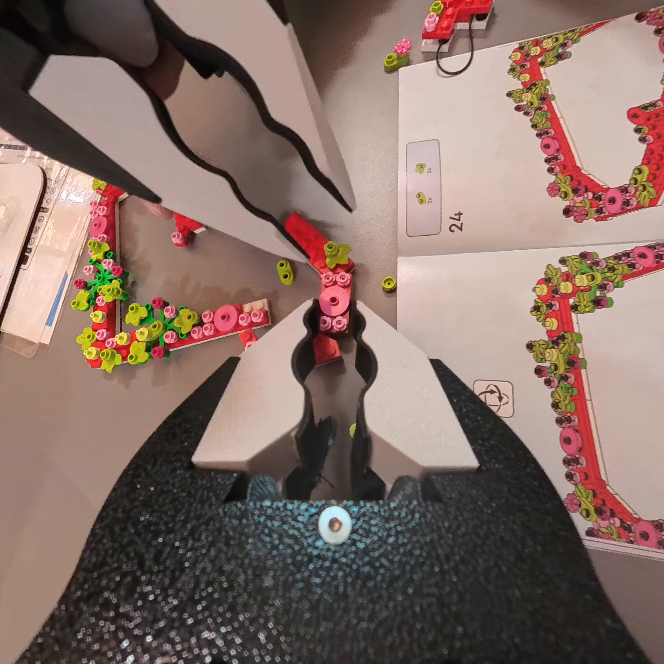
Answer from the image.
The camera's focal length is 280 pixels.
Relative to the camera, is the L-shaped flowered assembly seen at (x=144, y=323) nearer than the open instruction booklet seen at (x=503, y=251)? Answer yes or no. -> No.
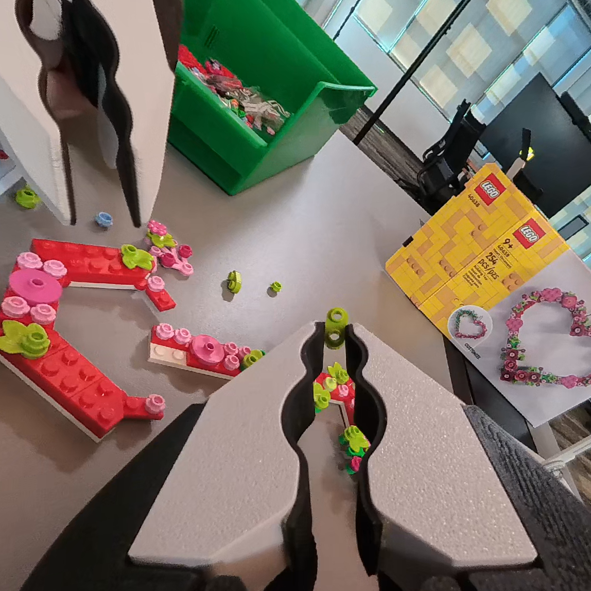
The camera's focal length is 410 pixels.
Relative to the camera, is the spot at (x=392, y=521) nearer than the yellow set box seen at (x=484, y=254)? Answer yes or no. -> Yes.
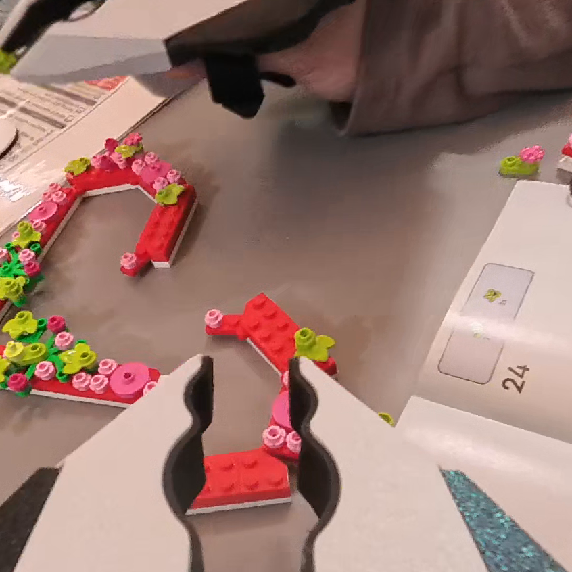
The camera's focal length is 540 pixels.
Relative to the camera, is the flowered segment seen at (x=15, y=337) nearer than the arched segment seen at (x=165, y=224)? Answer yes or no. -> Yes.
